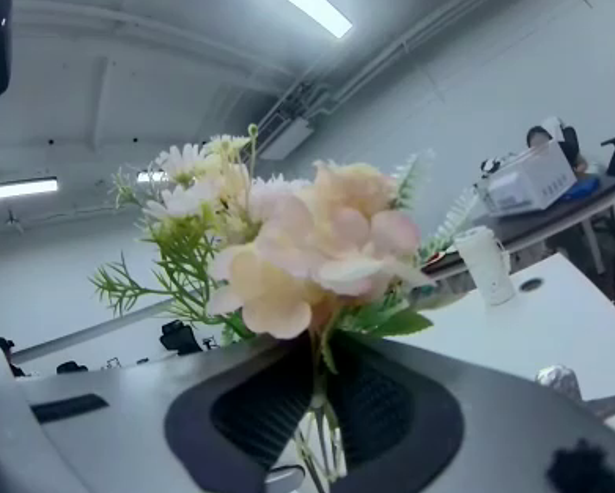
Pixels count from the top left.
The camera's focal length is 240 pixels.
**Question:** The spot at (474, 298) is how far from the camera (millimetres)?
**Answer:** 577

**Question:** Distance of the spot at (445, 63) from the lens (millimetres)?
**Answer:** 2169

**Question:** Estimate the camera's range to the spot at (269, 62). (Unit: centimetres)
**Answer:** 234.1

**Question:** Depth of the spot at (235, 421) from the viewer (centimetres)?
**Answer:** 7.1

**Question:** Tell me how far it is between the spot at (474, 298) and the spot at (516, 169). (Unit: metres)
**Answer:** 0.678

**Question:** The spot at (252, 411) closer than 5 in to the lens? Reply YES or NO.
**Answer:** YES

